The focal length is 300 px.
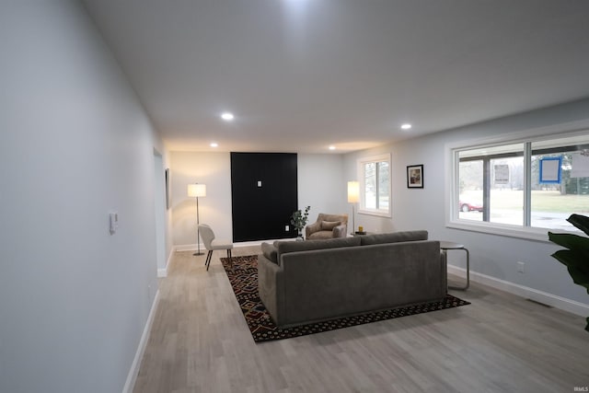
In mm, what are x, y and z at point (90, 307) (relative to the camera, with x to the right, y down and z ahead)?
(-1003, 548, 1494)

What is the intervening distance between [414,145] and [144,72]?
191 inches

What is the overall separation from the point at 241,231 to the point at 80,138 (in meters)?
6.25

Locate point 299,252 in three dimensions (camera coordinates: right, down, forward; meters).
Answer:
(0.05, 0.60, 3.24)

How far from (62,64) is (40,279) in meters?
0.87

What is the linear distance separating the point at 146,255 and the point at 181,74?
1969mm

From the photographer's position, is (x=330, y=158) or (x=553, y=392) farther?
(x=330, y=158)

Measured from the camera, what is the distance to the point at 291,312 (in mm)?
3176

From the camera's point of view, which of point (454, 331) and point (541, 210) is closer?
point (454, 331)

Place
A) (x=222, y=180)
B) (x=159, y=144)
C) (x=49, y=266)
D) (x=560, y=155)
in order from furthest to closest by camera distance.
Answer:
1. (x=222, y=180)
2. (x=159, y=144)
3. (x=560, y=155)
4. (x=49, y=266)

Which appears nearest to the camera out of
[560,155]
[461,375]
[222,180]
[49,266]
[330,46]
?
[49,266]

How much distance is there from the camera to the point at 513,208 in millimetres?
4203

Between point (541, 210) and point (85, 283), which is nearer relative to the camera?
point (85, 283)

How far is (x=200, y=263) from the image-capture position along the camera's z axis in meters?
5.94

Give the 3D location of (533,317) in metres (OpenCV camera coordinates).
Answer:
(2.61, 1.33, 3.32)

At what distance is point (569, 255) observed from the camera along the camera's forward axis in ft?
5.50

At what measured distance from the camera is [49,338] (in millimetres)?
1062

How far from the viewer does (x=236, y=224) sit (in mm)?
7527

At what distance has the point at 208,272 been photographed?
5.31m

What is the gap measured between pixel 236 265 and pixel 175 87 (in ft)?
12.4

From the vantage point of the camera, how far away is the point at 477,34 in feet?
6.06

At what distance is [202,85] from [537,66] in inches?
106

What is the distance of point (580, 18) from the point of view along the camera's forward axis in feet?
5.52
